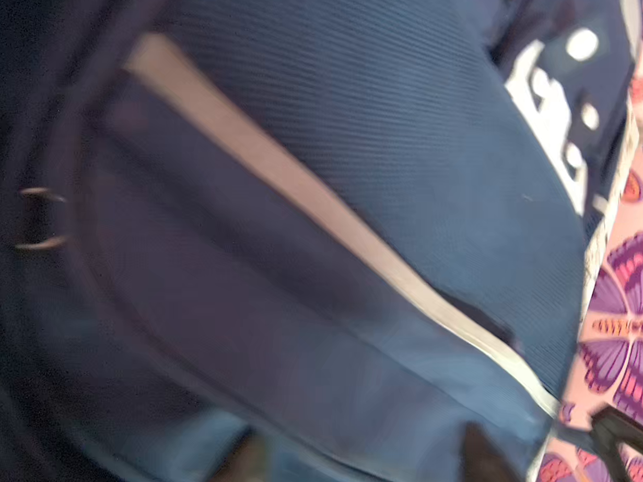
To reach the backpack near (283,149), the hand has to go left.
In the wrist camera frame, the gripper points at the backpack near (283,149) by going up.
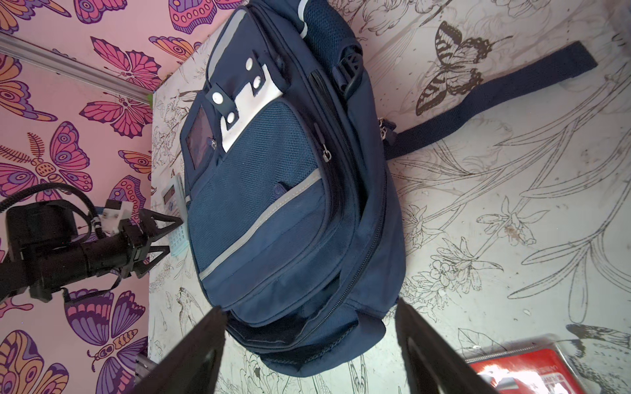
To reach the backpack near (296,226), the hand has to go left.
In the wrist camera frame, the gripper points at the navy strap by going up.
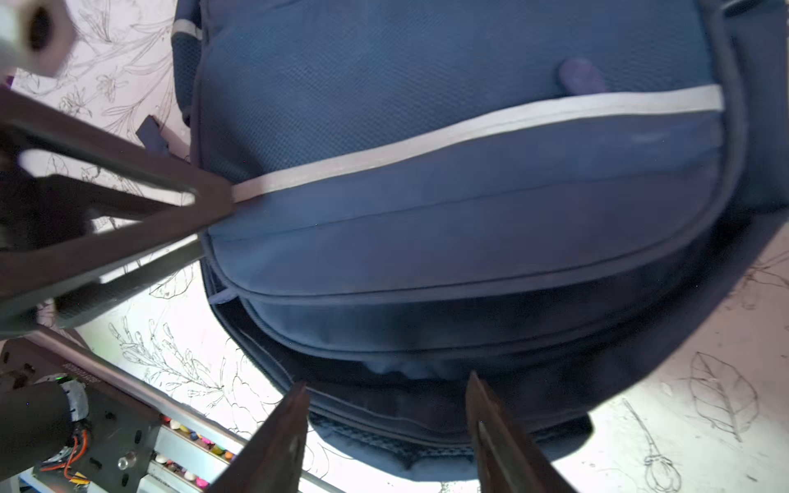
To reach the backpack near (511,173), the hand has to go right.
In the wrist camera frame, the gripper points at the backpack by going up.
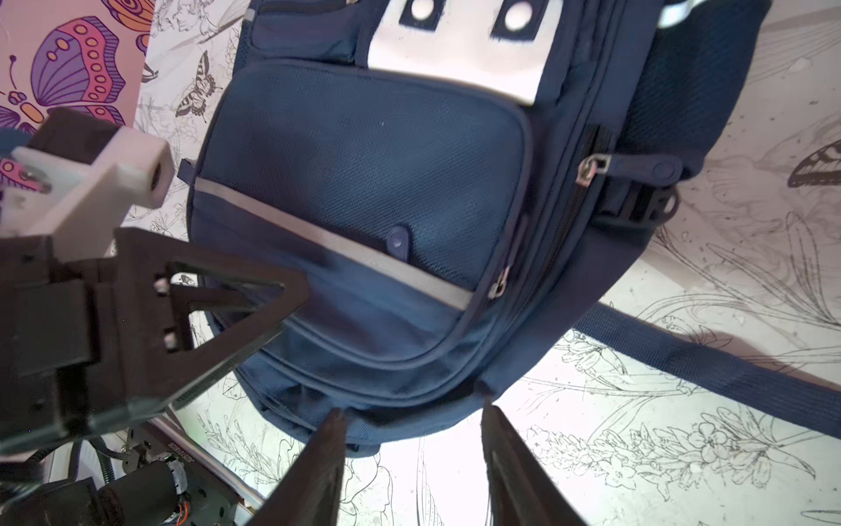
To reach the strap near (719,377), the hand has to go right.
